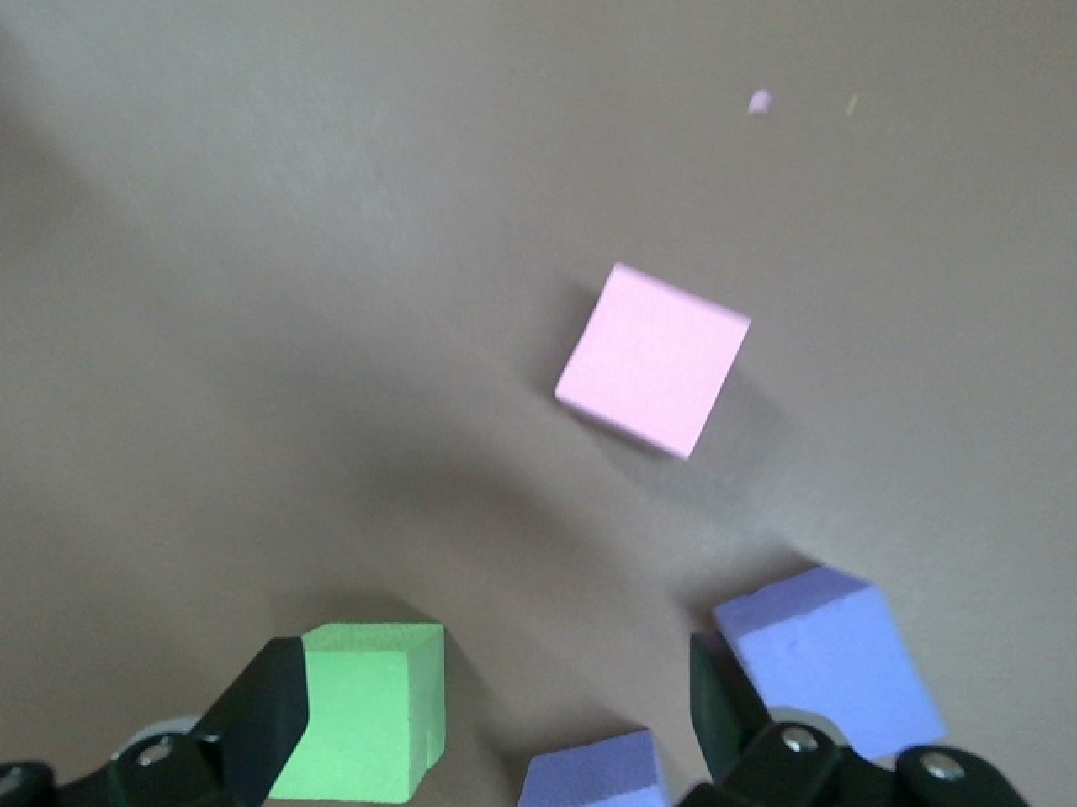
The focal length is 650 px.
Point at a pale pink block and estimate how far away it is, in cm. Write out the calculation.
Location: (657, 352)
Edges: (619, 429), (682, 292)
Span in pixels = √((682 − 619)² + (429 − 292)²) = 151 px
Physical span ≈ 6.2 cm
Distance = focal length × physical span / span in pixels = 650 × 6.2 / 151 = 26.7 cm
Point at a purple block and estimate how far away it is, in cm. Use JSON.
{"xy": [615, 772], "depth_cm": 26.9}
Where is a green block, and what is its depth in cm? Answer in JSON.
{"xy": [372, 740], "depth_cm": 26.1}
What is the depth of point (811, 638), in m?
0.251
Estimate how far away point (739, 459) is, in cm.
31.5
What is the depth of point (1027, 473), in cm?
30.0
